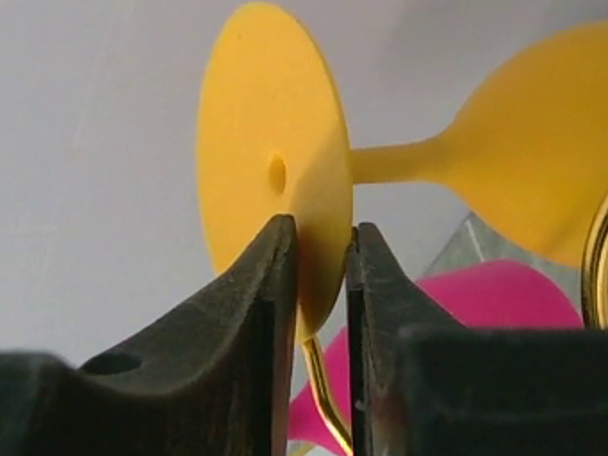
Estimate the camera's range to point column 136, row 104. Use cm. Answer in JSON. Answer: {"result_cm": 30.9}
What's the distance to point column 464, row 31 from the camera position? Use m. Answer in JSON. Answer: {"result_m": 0.356}
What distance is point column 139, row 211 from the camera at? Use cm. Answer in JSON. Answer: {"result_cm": 36.8}
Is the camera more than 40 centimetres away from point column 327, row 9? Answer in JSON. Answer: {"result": false}
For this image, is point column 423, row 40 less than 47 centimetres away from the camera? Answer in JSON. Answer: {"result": true}
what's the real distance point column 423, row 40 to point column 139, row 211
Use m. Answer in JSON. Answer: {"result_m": 0.170}
